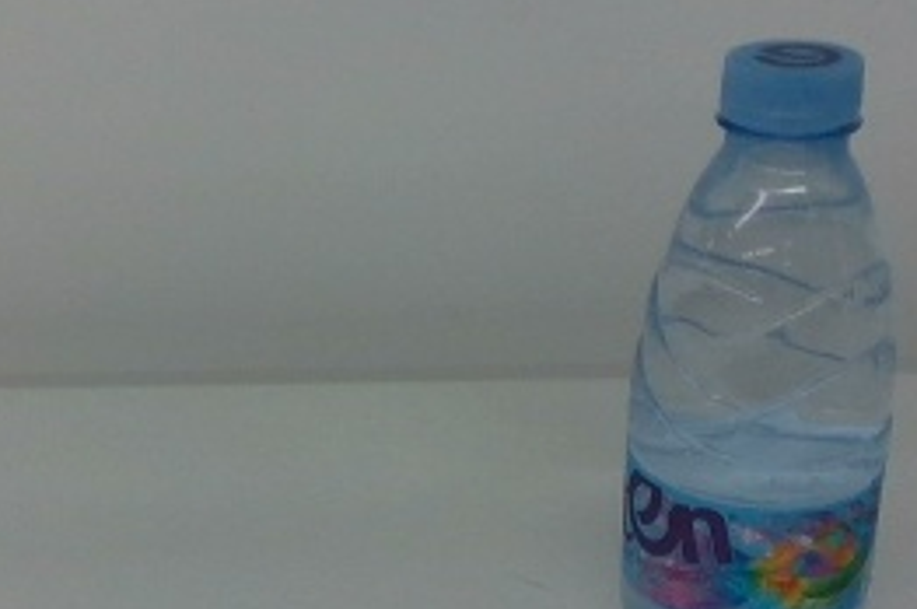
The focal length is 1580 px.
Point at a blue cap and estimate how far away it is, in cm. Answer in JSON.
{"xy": [785, 78], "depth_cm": 35.7}
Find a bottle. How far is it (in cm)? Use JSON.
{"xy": [764, 351], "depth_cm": 37.1}
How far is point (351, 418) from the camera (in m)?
0.59
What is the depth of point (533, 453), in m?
0.56
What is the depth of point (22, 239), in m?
0.64
